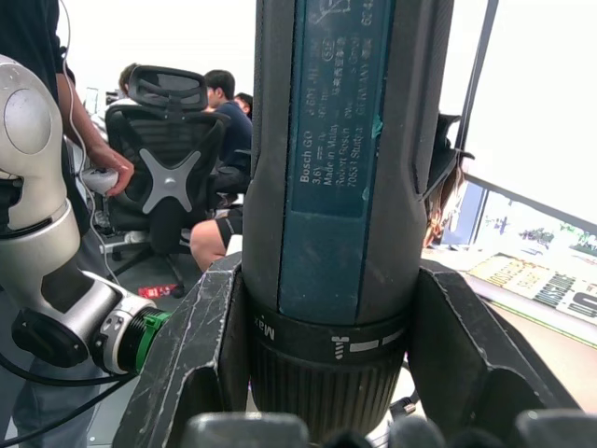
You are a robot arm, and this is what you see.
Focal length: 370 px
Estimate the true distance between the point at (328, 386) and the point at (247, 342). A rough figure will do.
As the crow flies, the point at (328, 386) to the point at (247, 342) is 2 centimetres.
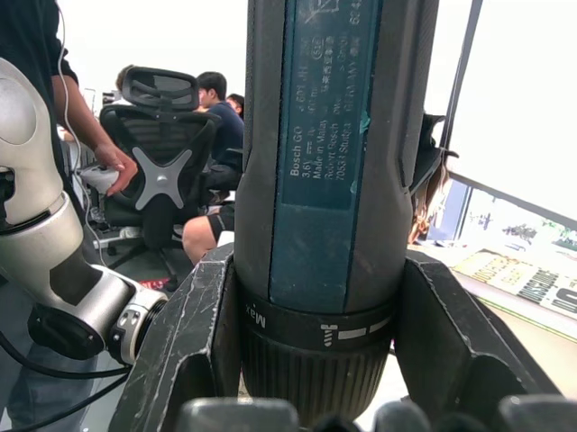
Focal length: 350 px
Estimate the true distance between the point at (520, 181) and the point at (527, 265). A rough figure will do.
As the crow flies, the point at (520, 181) to the point at (527, 265) is 58 centimetres.
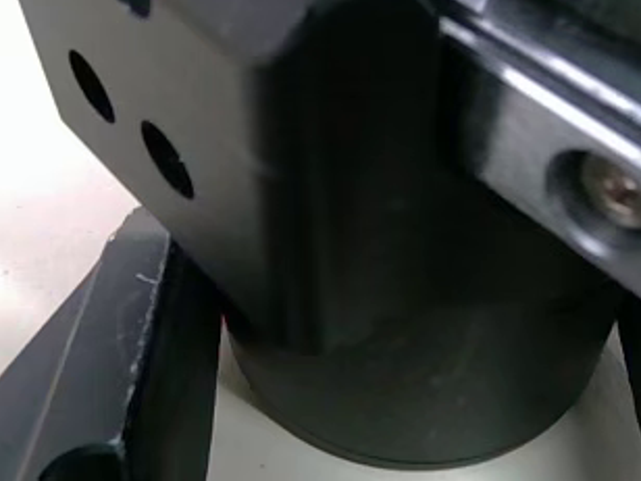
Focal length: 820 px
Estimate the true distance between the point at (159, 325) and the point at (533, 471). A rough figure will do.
As the crow flies, the point at (159, 325) to the point at (533, 471) is 5 centimetres.
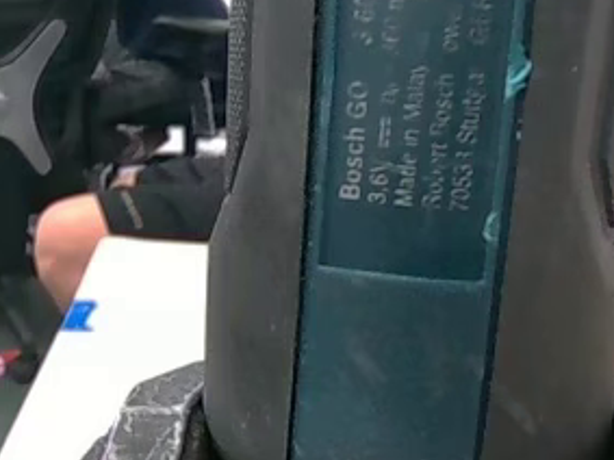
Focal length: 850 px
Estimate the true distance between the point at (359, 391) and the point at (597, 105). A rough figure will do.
As the crow flies, the point at (359, 391) to the point at (597, 105) is 3 centimetres.
